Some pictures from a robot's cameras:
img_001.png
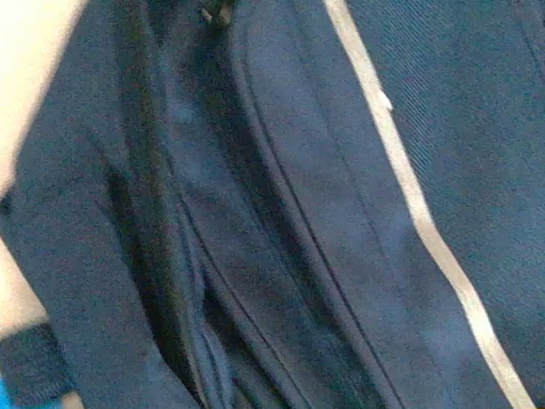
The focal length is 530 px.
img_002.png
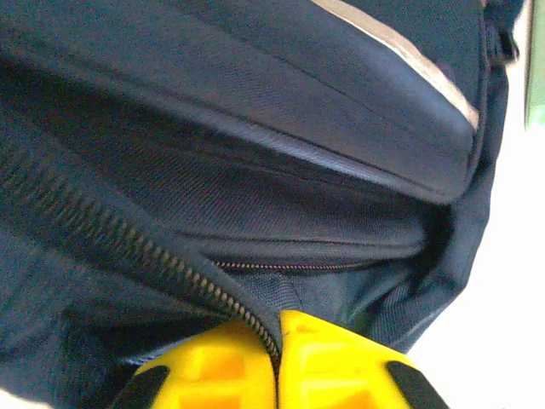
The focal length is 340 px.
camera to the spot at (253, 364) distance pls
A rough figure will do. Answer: 6 cm
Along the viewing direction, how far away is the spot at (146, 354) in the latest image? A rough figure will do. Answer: 9 cm
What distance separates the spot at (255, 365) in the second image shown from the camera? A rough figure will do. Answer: 6 cm
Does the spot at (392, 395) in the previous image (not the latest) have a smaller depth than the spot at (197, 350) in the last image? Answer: no
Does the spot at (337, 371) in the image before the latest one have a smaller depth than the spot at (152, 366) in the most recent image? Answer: no
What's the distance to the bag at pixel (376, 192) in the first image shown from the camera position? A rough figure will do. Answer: 20 cm
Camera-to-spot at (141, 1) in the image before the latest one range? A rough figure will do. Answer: 18 cm
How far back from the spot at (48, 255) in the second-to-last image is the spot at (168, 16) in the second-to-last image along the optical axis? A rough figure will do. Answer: 3 cm
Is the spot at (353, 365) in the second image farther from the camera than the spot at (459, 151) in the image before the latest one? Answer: no
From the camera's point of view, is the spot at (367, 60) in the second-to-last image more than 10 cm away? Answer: yes
